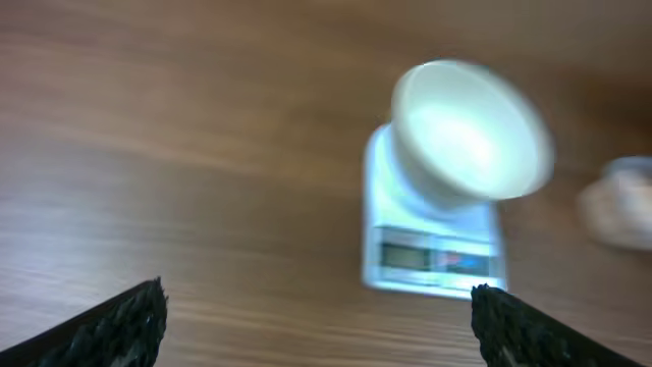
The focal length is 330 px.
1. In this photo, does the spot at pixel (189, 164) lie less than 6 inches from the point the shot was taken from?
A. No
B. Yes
A
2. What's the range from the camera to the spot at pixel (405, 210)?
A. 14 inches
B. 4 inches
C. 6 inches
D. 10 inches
A
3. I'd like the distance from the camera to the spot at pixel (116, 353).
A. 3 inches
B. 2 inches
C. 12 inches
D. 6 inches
A
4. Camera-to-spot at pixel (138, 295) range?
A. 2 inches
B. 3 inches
B
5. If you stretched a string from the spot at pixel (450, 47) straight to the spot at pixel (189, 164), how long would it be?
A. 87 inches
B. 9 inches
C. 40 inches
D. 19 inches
D
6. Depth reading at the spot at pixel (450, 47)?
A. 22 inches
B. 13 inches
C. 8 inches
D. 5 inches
A
